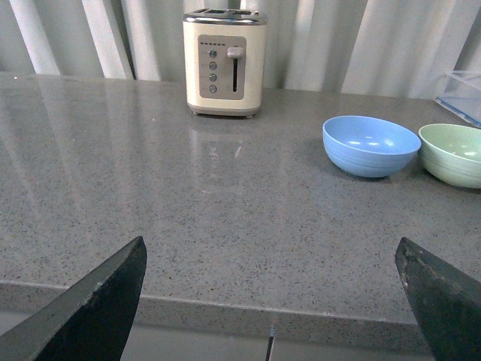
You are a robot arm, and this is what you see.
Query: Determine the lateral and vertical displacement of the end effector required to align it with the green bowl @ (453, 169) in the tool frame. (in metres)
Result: 0.27 to the right, then 0.11 down
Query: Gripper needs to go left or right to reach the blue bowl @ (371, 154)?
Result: right
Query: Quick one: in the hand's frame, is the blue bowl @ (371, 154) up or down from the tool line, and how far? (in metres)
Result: 0.08 down
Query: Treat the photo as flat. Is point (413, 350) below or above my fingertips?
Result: below
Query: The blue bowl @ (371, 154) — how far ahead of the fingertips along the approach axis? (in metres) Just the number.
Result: 0.27
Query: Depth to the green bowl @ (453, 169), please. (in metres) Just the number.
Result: 0.39
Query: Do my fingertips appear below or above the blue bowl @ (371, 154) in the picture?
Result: below
